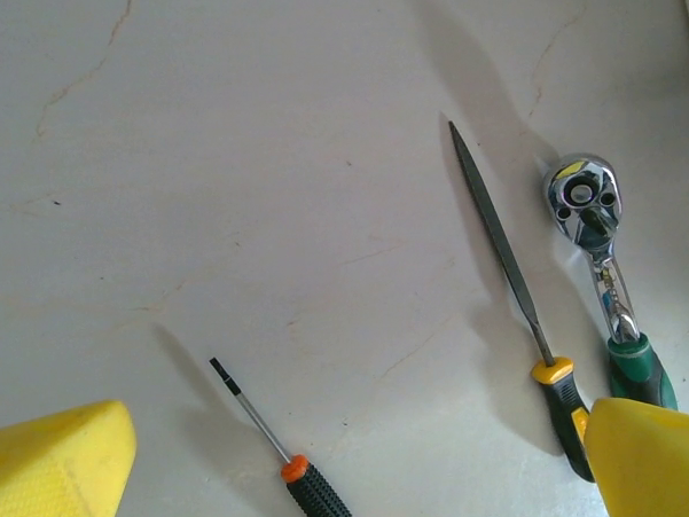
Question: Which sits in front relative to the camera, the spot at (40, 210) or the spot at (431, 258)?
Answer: the spot at (40, 210)

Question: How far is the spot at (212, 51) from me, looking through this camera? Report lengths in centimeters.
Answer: about 15.4 cm

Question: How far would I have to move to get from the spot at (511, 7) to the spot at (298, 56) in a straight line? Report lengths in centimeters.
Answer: about 9.5 cm

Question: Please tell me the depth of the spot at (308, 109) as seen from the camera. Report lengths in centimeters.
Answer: about 16.5 cm

